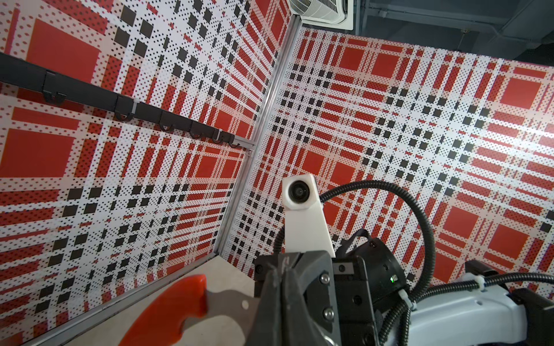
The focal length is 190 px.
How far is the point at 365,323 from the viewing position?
0.15 meters

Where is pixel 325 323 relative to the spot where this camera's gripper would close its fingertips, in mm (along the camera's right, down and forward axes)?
(31, 48, 41)

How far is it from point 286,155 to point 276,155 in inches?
1.72

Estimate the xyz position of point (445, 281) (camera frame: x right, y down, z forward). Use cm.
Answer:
(49.8, 31.3, 59.0)

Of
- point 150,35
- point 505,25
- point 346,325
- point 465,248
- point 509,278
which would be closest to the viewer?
point 346,325

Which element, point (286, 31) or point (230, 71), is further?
point (286, 31)

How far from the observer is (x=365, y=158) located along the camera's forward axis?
0.68 metres

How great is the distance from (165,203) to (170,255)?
20.6 cm

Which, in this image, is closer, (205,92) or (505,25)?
(205,92)

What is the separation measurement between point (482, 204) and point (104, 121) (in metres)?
0.95

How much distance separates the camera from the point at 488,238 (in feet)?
1.84

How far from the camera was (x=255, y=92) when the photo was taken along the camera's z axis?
0.72 metres

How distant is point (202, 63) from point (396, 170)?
646 millimetres

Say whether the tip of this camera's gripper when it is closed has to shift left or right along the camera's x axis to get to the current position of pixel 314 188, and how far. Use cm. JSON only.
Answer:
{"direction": "right", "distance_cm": 3.3}

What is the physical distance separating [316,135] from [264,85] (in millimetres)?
272

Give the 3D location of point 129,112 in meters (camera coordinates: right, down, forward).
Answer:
(-0.247, -0.089, 0.316)

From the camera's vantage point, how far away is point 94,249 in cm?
43.7

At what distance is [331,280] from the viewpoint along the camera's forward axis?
0.15 meters

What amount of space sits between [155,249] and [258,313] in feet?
2.19

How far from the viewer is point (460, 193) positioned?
1.916ft

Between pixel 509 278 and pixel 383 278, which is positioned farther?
pixel 509 278

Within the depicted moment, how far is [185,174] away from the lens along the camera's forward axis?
0.57 meters

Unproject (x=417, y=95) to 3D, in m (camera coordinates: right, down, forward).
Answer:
(0.438, -0.227, 0.626)

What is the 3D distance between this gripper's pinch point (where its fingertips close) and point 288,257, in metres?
0.07

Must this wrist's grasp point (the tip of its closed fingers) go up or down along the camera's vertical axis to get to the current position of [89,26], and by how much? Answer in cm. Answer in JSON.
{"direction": "up", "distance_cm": 25.2}

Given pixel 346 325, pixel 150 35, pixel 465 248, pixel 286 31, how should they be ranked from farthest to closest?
1. pixel 286 31
2. pixel 465 248
3. pixel 150 35
4. pixel 346 325

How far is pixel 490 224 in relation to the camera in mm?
559
